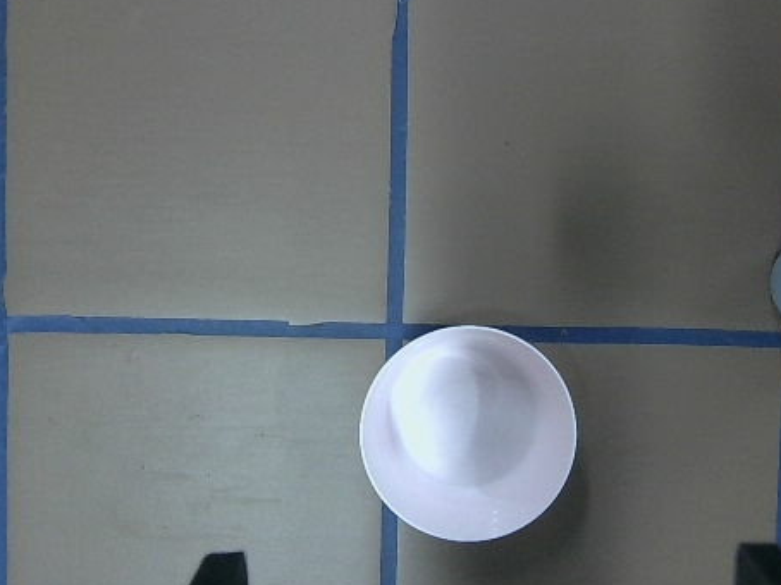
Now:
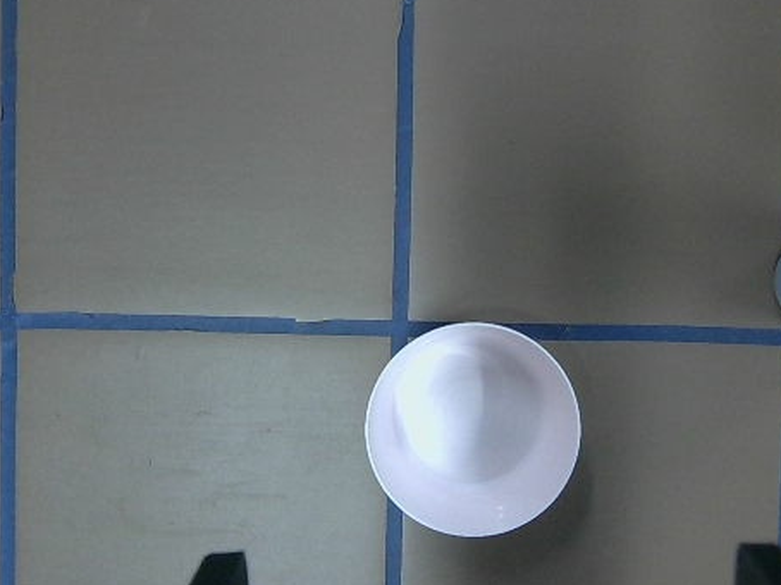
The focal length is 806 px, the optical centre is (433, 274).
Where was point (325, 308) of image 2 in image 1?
[320, 311]
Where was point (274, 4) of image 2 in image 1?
[267, 4]
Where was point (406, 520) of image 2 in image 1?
[401, 524]
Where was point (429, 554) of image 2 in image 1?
[424, 558]
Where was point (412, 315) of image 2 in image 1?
[406, 318]
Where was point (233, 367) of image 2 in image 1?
[226, 370]
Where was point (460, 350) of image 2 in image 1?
[455, 352]
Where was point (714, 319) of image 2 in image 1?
[711, 321]
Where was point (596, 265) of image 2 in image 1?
[592, 267]
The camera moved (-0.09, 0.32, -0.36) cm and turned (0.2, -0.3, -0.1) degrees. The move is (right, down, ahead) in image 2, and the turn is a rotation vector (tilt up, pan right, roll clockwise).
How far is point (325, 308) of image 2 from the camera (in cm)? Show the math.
Same point in image 1: (320, 311)
Lens distortion: small
With the camera's turn undone = (320, 311) rotated by (-0.2, 0.3, 0.1) degrees = (324, 314)
Parallax in y = 314 - 308 = 6 px, too small to triangulate
Depth by eye: about 48.9 cm
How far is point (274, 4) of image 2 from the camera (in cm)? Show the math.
Same point in image 1: (267, 4)
Lens distortion: small
With the camera's turn undone = (267, 4) rotated by (-0.2, 0.3, 0.1) degrees = (272, 7)
Parallax in y = 7 - 4 = 3 px, too small to triangulate
Depth by eye: about 47.6 cm
